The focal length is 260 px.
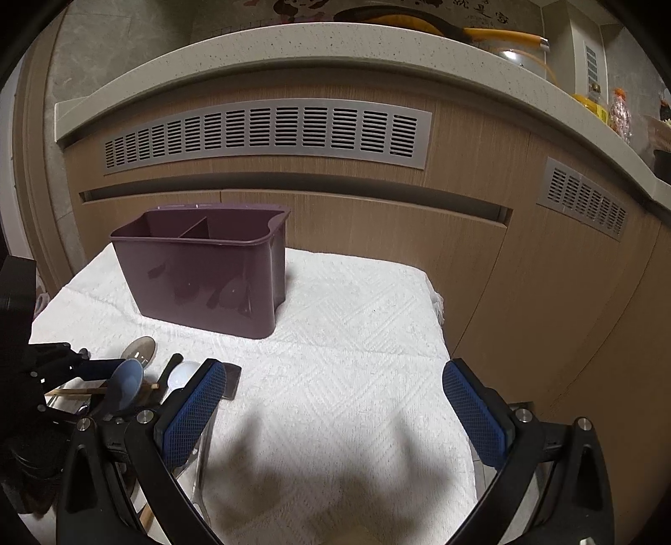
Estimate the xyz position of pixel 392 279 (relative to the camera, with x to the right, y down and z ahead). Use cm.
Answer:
(7.8, -0.8, 34.0)

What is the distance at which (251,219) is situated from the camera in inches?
9.76

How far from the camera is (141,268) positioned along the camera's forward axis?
204 mm

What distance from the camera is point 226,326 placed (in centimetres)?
23.4

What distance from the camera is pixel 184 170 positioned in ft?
1.078

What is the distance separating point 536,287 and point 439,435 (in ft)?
1.196

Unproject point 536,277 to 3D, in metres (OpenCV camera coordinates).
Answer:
(0.358, -0.014, 0.354)

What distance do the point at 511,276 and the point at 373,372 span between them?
1.030 ft

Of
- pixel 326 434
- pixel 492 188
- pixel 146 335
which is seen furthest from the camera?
pixel 492 188

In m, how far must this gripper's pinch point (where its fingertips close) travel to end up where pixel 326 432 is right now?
0.085

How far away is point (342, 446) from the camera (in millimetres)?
162

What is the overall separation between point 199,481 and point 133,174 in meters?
0.483

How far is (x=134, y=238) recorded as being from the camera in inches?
7.21

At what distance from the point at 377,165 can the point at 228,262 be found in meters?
0.226

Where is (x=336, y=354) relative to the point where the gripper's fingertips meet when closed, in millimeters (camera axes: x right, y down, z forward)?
(1, 27, 104)

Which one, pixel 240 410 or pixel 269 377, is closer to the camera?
pixel 240 410

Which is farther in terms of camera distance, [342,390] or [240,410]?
[342,390]

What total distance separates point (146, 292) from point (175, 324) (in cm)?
4.8

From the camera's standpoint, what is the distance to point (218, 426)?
0.534ft

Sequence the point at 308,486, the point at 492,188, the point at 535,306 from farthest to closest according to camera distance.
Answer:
the point at 535,306, the point at 492,188, the point at 308,486

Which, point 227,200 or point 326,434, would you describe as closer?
point 326,434

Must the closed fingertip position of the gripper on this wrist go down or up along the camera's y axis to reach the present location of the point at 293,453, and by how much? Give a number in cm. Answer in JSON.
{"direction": "down", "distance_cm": 8.3}

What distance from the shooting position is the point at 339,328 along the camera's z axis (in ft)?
0.860

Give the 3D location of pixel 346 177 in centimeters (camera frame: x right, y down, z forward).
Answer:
(1.7, -14.4, 32.5)

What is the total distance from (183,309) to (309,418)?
0.529 feet

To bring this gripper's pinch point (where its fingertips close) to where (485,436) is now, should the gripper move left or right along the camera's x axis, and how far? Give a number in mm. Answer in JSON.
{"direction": "right", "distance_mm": 49}

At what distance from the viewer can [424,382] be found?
210 mm
